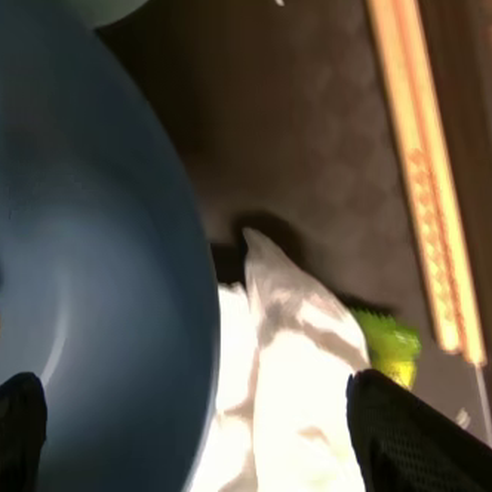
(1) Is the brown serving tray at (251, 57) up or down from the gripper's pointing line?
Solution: Up.
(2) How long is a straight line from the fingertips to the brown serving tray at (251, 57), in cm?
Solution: 10.6 centimeters.
